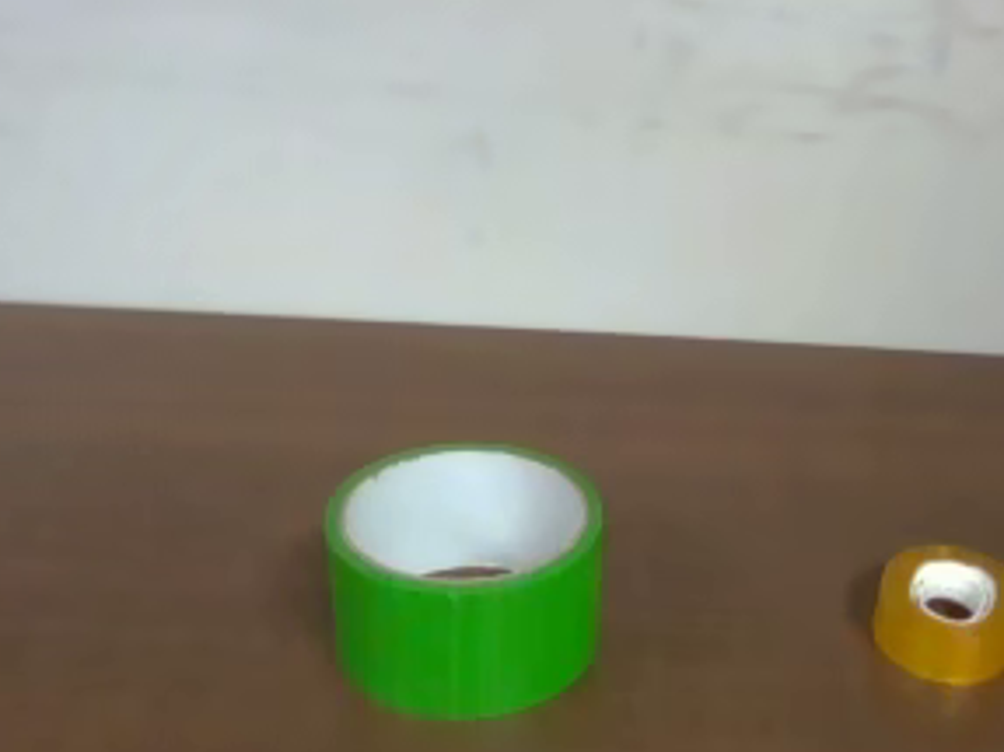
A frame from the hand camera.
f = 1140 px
**Would you advise leaving a bigger empty area for the green-edged tape roll at (456, 522) than for the yellow tape roll at (946, 606) on a desk?
A. no
B. yes**
B

**Which way should a virtual pan shift the view, left or right, so that the yellow tape roll at (946, 606) drifts toward the edge?
A. left
B. right**
A

**A curtain drawn sideways across the camera's view hides the green-edged tape roll at (456, 522) sooner than the yellow tape roll at (946, 606). Was it drawn from the left or right?
A. left
B. right**
A

**Which of the yellow tape roll at (946, 606) or the green-edged tape roll at (456, 522) would need the larger backdrop to be photographed in full?
A. the yellow tape roll
B. the green-edged tape roll**
B

